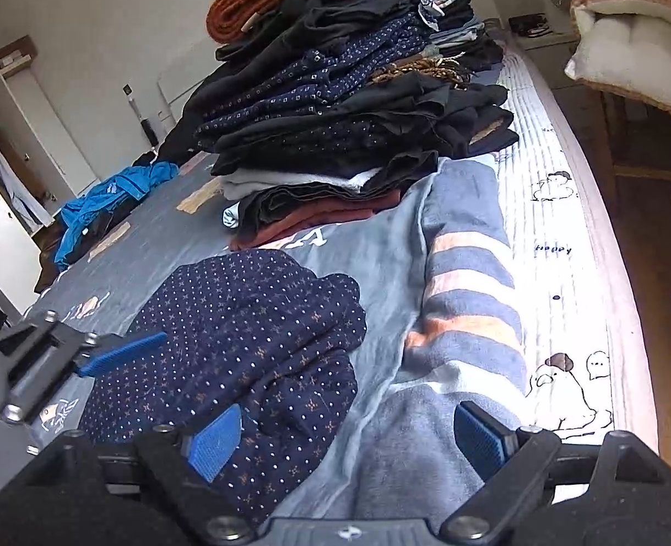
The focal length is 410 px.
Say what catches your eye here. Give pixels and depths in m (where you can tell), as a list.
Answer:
- navy dotted garment [242,358]
- white sheet [568,270]: 0.274 m

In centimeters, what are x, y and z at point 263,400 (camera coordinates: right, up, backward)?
(-3.9, -6.8, -21.2)

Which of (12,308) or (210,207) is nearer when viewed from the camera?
(210,207)

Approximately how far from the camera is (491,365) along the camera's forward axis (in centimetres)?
20.3

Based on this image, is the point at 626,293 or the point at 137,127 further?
the point at 137,127

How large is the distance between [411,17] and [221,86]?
275mm

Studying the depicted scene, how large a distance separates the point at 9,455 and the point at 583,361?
0.30 meters

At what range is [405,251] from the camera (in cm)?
35.8

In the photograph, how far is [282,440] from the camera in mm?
200

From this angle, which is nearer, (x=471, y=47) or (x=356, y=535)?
(x=356, y=535)

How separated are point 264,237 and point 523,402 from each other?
1.184 ft

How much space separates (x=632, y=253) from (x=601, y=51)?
451mm

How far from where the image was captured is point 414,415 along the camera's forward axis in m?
0.19

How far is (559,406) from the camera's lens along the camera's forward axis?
0.625 ft

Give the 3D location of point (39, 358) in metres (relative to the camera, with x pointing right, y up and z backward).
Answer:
(-0.142, -0.037, -0.156)

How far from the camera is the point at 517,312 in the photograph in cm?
25.5

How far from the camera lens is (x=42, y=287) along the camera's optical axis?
1.56 m

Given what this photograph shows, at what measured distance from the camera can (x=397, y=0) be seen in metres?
0.44
